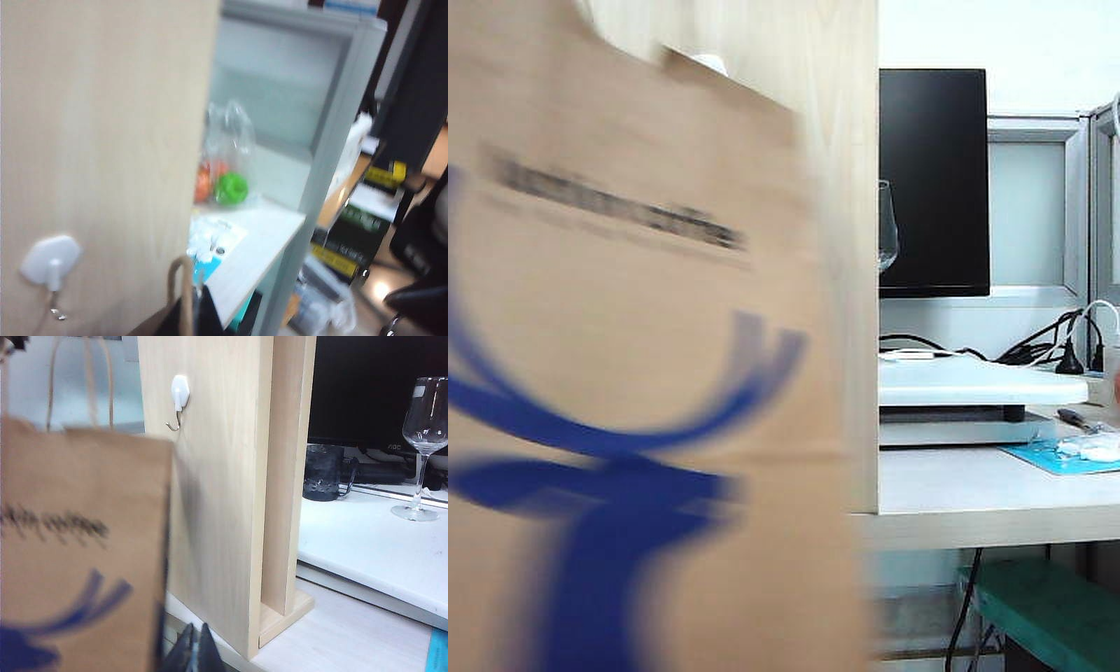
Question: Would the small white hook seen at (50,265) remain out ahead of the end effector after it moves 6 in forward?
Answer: no

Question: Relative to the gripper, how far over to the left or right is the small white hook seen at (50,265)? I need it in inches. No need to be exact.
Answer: left: 4 in

